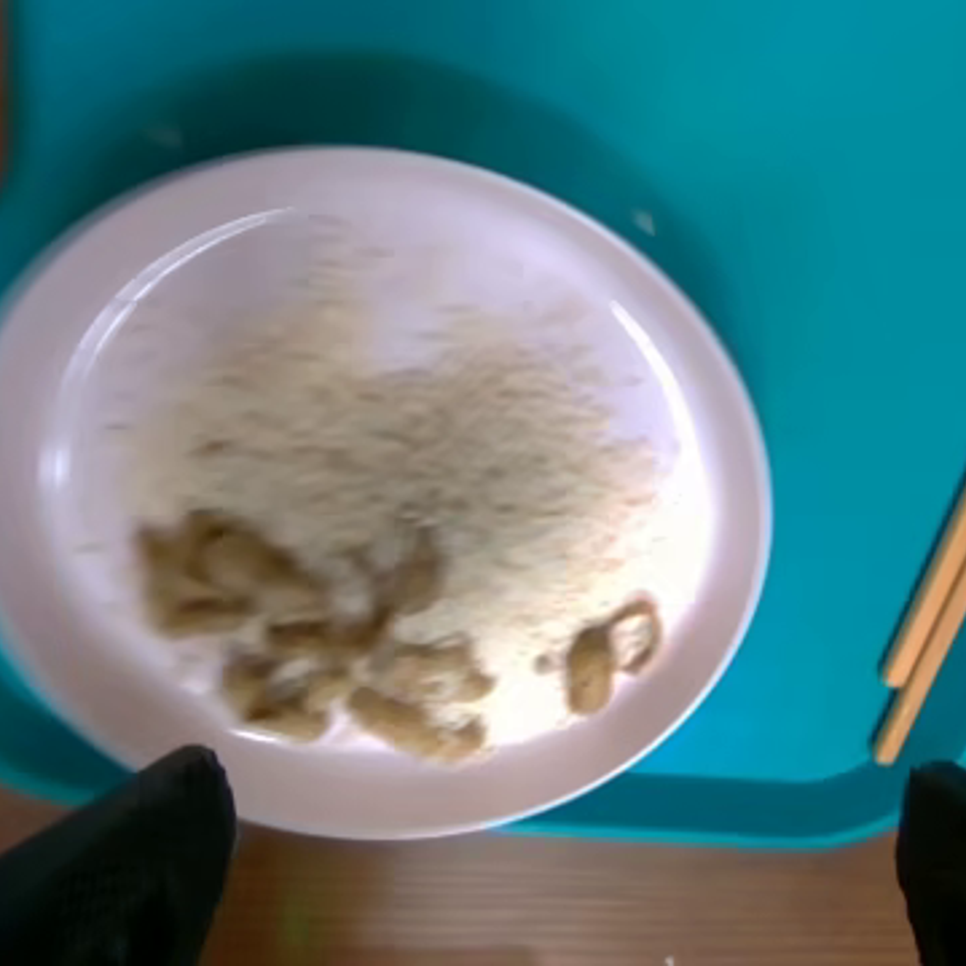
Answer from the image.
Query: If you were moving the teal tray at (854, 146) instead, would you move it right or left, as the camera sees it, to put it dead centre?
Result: Left.
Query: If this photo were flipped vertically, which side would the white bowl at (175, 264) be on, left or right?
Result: Left.
